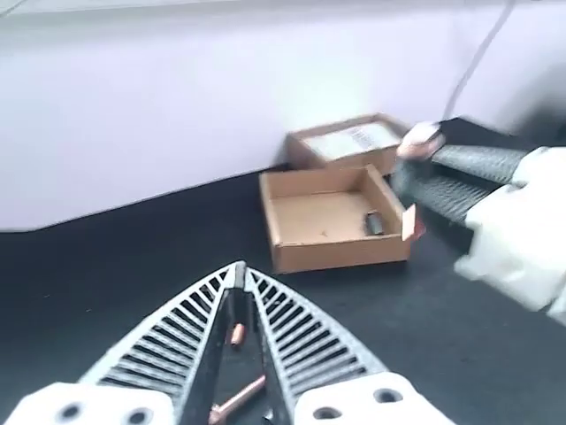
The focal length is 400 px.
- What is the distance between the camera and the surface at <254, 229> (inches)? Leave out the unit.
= 19.4
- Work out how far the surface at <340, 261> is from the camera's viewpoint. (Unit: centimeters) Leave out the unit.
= 42.6
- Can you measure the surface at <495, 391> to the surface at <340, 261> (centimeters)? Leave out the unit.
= 17.5
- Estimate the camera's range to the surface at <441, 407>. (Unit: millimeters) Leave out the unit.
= 318
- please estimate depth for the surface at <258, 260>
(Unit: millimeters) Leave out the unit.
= 445
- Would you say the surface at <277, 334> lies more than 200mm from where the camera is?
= no
